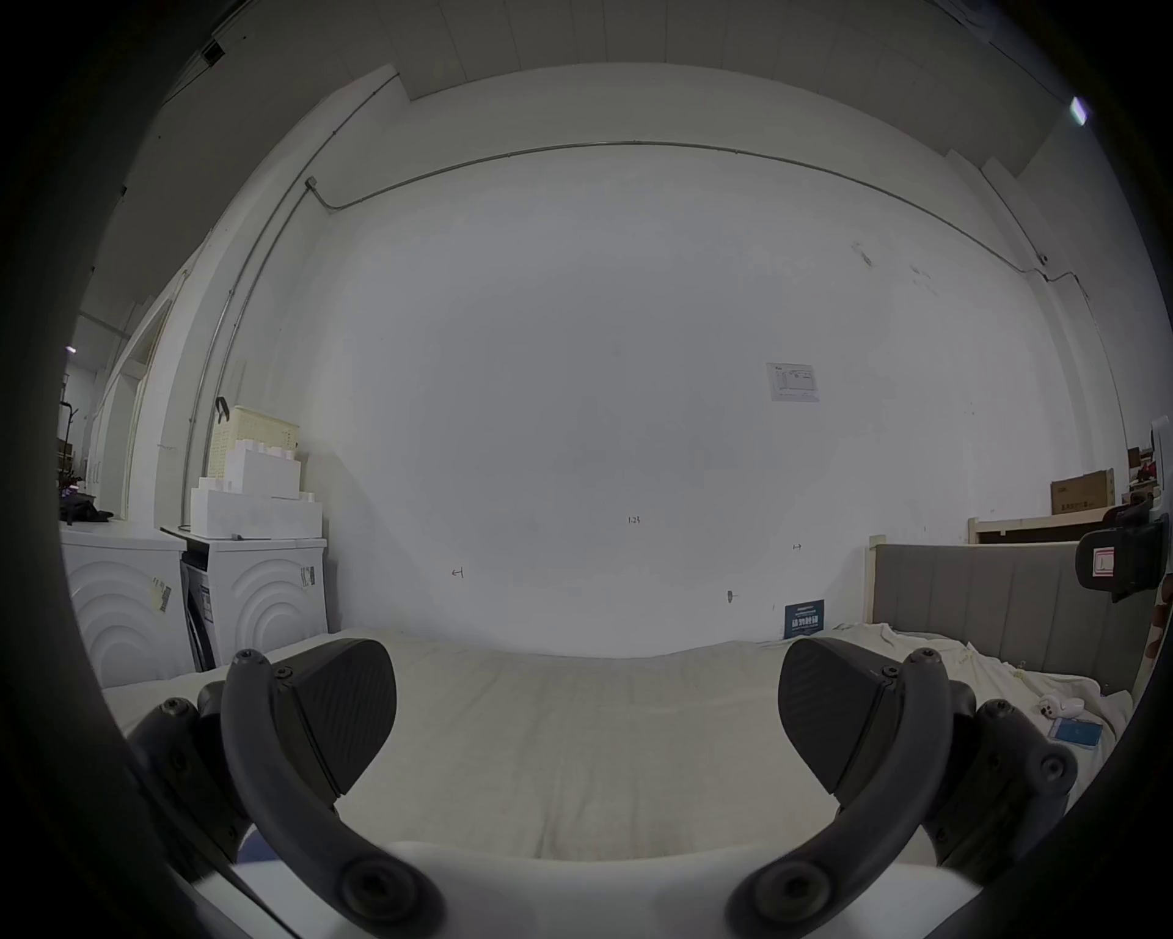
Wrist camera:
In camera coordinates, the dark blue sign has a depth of 105.7 centimeters.
